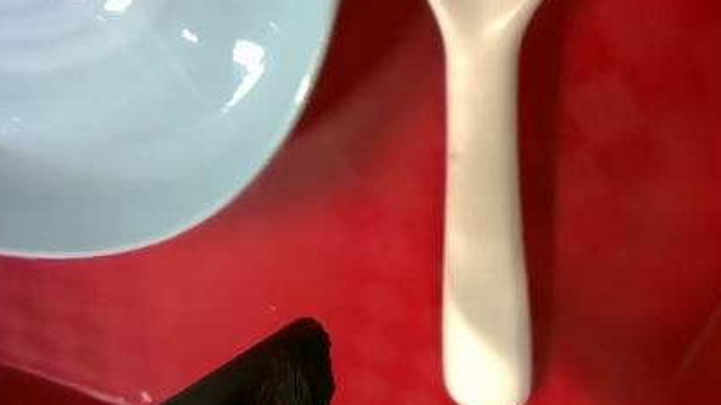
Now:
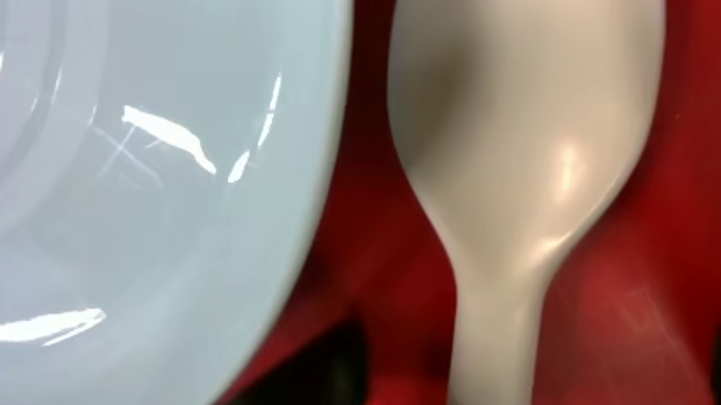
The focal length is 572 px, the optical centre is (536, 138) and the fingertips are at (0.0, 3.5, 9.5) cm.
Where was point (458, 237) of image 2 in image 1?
[448, 6]
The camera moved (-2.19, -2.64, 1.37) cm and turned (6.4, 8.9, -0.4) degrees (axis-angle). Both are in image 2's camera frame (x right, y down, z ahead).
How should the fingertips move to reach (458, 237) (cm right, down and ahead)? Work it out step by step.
Match in image 1: (448, 6)
Lens distortion: small
With the camera's turn undone = (448, 6) rotated by (-6.4, -8.9, 0.4) degrees = (357, 68)
Disparity in y = 68 - 237 = -169 px
Pixels from centre = 68 - 138 = -70 px
Depth = (focal length * move down - pixels from centre * move ahead) / disparity = (572 * (-2.64) - (-70) * 1.37) / (-169) = (-1510.08 - (-95.9)) / (-169) = -1414.18 / (-169) = 8.4 cm
Right of the camera = (x - centre x) * depth / focal length = (458 - 536) * 8.4 / 572 = -1.1 cm
Down from the camera = (y - centre y) * depth / focal length = (237 - 138) * 8.4 / 572 = 1.5 cm
Offset = (right, down, depth) - fingertips = (-1.1, 1.5, 8.4) - (0.0, 3.5, 9.5) = (-1.1, -2.0, -1.1) cm
Is that point where the fingertips would close? no
